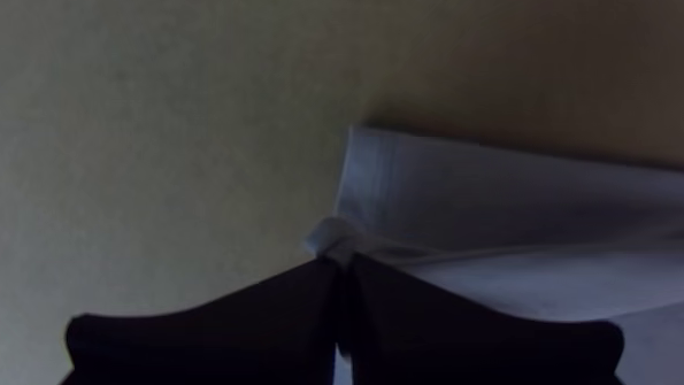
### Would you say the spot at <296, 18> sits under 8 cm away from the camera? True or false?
false

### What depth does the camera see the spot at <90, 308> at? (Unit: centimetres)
about 16.7 cm

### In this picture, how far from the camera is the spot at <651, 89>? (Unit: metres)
about 0.201 m

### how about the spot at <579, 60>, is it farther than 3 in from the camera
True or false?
true

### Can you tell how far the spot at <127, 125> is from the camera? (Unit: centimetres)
about 18.0 cm

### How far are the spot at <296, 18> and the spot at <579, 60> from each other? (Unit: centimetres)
about 16.8 cm

